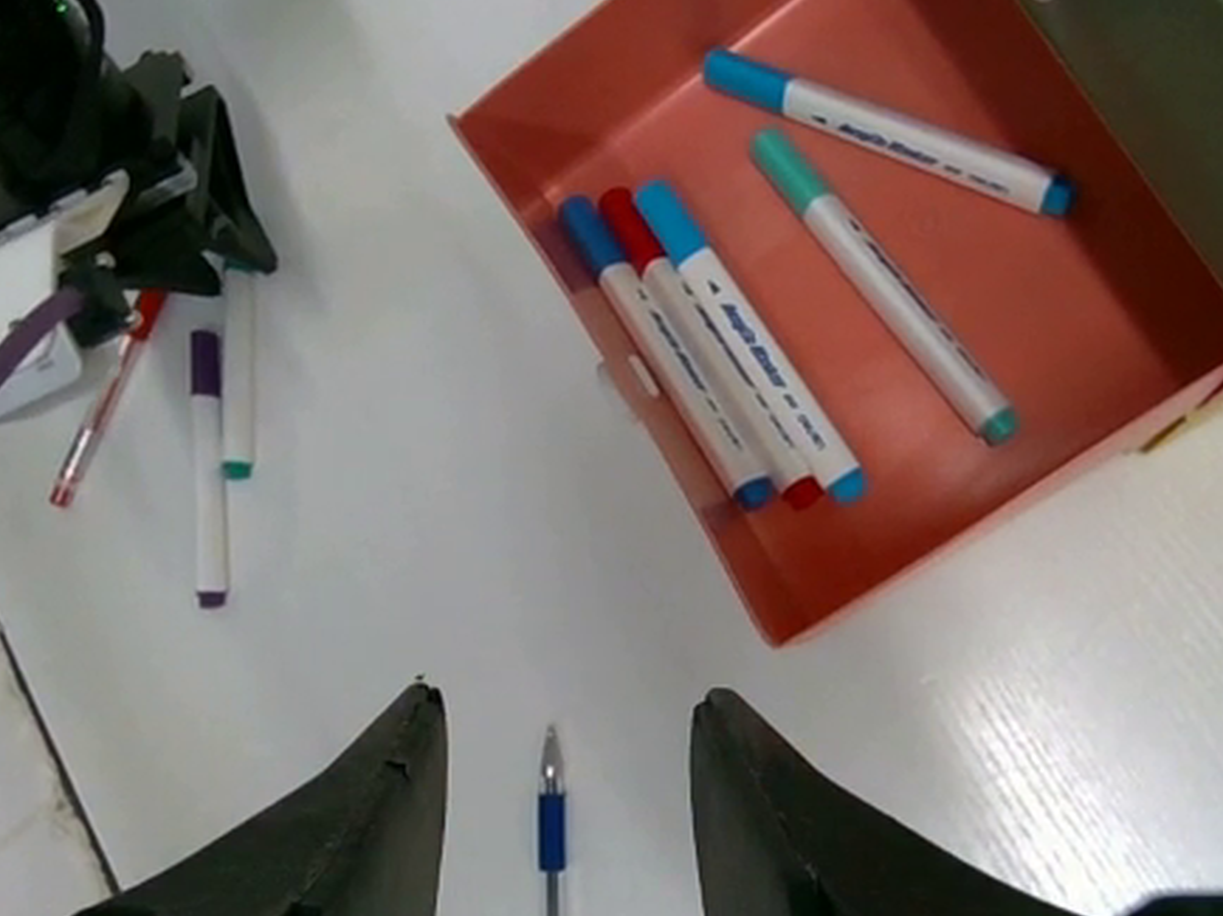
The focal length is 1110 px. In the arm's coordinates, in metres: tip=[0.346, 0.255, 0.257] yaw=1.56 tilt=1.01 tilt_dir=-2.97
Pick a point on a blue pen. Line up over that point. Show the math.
Blue pen: at (553, 852)
Spot straight below the gripper: (787, 699)
Gap right in the picture ~ -0.088 m
Gap up in the picture ~ -0.056 m
Picture right, in the arm's axes = (cos(yaw), sin(yaw)) = (cos(1.56), sin(1.56)) = (0.011, 1.000)
Picture up, in the arm's axes = (-sin(yaw), cos(yaw)) = (-1.000, 0.011)
Move = gap right * picture right + gap up * picture up = -0.088 * (0.011, 1.000) + (-0.056) * (-1.000, 0.011) = (0.055, -0.089) m
Goal = tip + move = (0.346, 0.255) + (0.055, -0.089) = (0.401, 0.166) m
Length of the move = sqrt(0.055**2 + (-0.089)**2) = 0.105 m
Lined up before the move (within 0.02 m)? 0.105 >= 0.02, so no
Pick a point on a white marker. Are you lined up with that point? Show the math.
White marker: at (753, 345)
Spot straight below the gripper: (787, 699)
Gap right in the picture ~ 0.003 m
Gap up in the picture ~ 0.109 m
Picture right, in the arm's axes = (cos(yaw), sin(yaw)) = (cos(1.56), sin(1.56)) = (0.011, 1.000)
Picture up, in the arm's axes = (-sin(yaw), cos(yaw)) = (-1.000, 0.011)
Move = gap right * picture right + gap up * picture up = 0.003 * (0.011, 1.000) + 0.109 * (-1.000, 0.011) = (-0.109, 0.004) m
Goal = tip + move = (0.346, 0.255) + (-0.109, 0.004) = (0.237, 0.259) m
Length of the move = sqrt((-0.109)**2 + 0.004**2) = 0.109 m
Lined up (within 0.02 m)? 0.109 >= 0.02, so no
